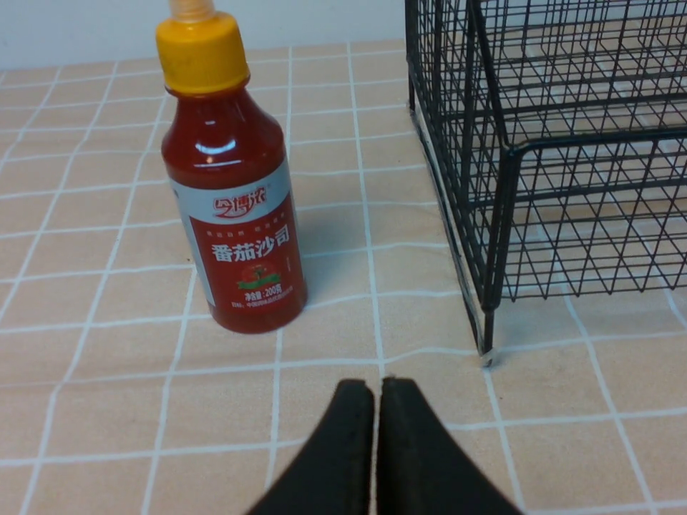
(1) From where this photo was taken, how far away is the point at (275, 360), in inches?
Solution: about 11.6 in
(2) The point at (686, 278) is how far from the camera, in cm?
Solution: about 31.7 cm
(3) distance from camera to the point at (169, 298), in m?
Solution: about 0.331 m
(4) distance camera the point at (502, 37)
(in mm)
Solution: about 515 mm
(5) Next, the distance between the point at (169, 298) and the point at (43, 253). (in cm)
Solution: about 9.0 cm
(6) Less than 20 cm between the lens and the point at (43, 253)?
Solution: no
